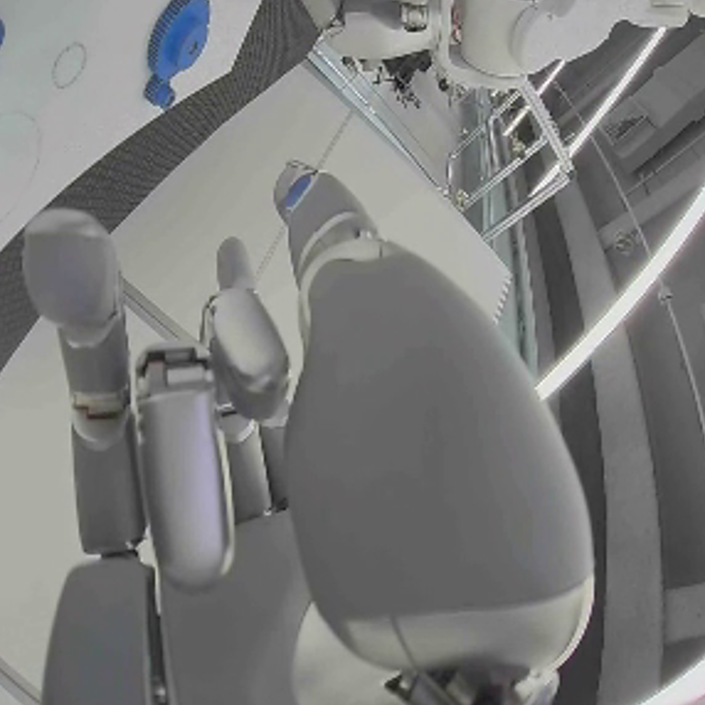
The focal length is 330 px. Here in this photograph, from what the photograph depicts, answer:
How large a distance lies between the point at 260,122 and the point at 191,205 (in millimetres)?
283

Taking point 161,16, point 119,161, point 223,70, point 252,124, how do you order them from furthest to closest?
point 252,124
point 223,70
point 119,161
point 161,16

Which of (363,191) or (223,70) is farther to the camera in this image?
(363,191)

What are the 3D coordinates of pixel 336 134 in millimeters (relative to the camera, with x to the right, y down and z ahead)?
(-43, -531, 923)

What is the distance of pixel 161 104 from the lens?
213mm

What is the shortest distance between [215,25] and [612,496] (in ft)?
6.365

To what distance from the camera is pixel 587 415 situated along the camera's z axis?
1590 mm

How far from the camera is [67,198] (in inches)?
7.36

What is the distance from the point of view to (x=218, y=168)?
823mm

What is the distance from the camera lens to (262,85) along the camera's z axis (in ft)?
1.725

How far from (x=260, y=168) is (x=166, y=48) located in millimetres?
745

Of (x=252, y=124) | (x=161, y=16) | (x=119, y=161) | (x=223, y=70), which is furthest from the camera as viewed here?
(x=252, y=124)

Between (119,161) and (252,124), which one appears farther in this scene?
(252,124)

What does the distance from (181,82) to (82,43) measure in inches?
6.38

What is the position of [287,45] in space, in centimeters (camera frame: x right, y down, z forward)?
(-11.3, -44.2, 48.6)

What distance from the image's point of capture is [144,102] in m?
0.211

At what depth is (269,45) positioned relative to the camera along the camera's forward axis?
411 millimetres

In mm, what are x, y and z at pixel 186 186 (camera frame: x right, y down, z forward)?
(-462, -365, 800)

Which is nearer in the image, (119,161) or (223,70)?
(119,161)

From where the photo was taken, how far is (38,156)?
5.02 inches

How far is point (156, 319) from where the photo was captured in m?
0.837

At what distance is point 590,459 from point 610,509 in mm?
247

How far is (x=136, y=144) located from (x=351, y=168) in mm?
772
